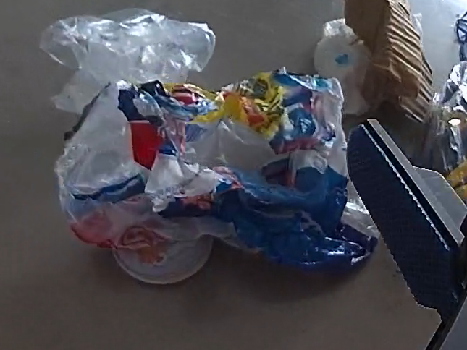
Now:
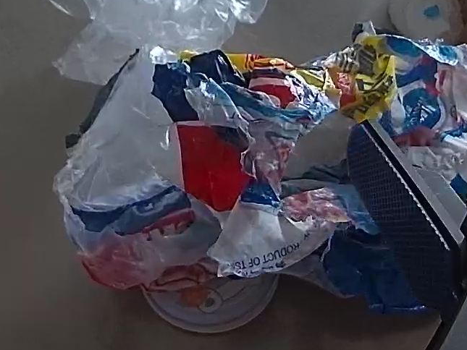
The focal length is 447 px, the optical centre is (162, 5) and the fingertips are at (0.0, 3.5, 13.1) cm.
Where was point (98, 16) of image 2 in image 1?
[84, 66]
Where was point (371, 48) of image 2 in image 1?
[263, 81]
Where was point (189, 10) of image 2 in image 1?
[152, 61]
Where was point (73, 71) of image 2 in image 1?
[66, 105]
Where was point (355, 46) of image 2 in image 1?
[250, 79]
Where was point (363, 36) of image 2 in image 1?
[260, 74]
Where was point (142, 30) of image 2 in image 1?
[116, 74]
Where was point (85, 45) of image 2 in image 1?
[75, 86]
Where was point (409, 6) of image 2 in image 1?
[326, 55]
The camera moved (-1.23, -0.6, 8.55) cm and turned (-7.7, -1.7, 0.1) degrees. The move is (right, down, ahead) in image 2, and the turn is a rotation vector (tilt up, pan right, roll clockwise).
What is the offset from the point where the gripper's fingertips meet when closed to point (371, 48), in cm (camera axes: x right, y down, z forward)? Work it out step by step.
Match in image 1: (263, 81)
Lens distortion: too large to triangulate
Depth by eye ~ 13.8 cm
Right of the camera ~ 7.0 cm
Down from the camera ~ 1.4 cm
From the fingertips = (right, down, depth) - fingertips = (7.0, 1.4, 13.8) - (0.0, 3.5, 13.1) = (7.0, -2.1, 0.7) cm
Would the fingertips close on that exact spot? no
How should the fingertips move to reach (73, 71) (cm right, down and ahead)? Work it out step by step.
Match in image 1: (66, 105)
Lens distortion: too large to triangulate
Depth by eye ~ 22.0 cm
Right of the camera = (x - centre x) * depth / focal length = (73 - 162) * 22.0 / 447 = -4.4 cm
Down from the camera = (y - centre y) * depth / focal length = (71 - 5) * 22.0 / 447 = 3.2 cm
From the fingertips = (right, down, depth) - fingertips = (-4.4, 3.2, 22.0) - (0.0, 3.5, 13.1) = (-4.4, -0.3, 8.9) cm
Would the fingertips close on that exact spot? no
